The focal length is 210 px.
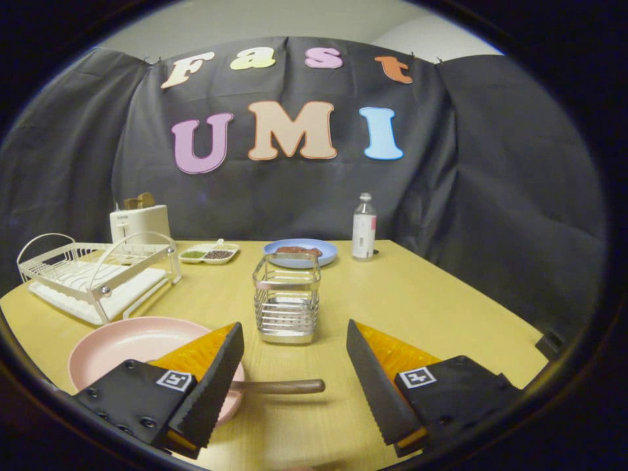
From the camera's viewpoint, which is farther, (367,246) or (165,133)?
(165,133)

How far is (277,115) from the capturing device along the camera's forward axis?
2.531ft

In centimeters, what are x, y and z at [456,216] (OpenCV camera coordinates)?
(64.6, -10.7, 81.3)

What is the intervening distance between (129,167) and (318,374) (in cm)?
120.4

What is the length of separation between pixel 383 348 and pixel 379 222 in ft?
2.629

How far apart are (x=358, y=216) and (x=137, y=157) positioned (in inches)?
41.91

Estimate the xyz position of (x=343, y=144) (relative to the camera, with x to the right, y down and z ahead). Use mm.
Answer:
(130, -437, 817)

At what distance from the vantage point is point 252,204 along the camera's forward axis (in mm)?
848

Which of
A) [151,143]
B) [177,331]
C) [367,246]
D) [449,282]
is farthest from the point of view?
[151,143]

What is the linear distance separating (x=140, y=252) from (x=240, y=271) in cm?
25.1

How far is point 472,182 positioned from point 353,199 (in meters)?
0.559

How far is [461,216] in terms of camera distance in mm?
787

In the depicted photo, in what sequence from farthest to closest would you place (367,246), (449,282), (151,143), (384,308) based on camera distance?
(151,143) > (367,246) > (449,282) > (384,308)

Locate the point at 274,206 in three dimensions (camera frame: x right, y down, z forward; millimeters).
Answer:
(-160, -137, 856)

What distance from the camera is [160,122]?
27.46 inches

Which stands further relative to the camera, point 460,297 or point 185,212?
point 185,212

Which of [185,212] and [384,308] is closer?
[384,308]

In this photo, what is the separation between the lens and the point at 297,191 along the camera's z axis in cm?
84.9

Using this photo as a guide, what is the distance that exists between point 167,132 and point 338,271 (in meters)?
1.026

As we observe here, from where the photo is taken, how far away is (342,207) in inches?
33.84

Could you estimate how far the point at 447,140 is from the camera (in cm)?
75.3

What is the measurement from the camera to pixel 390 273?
48.9cm

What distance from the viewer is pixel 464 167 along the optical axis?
742 mm
